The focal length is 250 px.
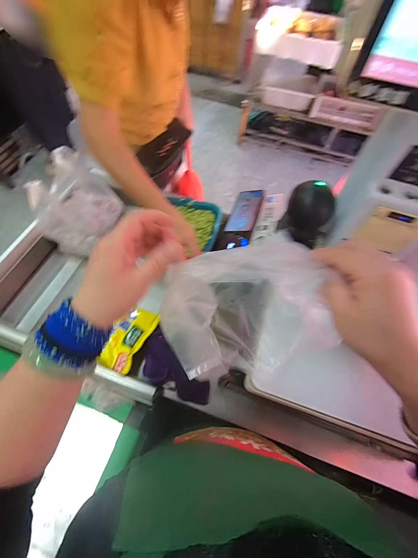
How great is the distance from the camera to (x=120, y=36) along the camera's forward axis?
473 mm

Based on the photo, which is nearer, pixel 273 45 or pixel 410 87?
pixel 410 87

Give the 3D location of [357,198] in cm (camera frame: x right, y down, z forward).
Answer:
(27.6, -15.0, 47.3)

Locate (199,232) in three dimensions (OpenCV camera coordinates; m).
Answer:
(-0.026, -0.125, 0.689)

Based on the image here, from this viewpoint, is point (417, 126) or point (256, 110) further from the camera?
point (256, 110)

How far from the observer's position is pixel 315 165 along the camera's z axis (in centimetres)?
231.2

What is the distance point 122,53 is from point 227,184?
1.72m

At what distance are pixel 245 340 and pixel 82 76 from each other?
55.7 cm

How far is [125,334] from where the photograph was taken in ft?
1.91

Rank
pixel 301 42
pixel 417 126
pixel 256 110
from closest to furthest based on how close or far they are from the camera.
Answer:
pixel 417 126 < pixel 301 42 < pixel 256 110

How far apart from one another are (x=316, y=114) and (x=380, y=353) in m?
2.33

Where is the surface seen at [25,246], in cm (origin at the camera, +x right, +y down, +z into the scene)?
(-50.4, -8.8, 69.9)

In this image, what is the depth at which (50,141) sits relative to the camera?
1.59 metres

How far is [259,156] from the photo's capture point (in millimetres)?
2418

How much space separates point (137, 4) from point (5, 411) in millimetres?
683

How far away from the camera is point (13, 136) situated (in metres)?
1.94

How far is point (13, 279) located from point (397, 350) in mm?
837

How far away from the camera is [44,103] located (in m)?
1.46

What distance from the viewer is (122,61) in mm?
500

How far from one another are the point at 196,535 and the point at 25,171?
2.69 m

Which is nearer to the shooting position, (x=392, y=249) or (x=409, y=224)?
(x=409, y=224)

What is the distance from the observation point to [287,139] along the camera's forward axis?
246.7 centimetres

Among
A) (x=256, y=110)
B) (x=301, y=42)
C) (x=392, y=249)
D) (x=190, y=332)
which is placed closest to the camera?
(x=190, y=332)
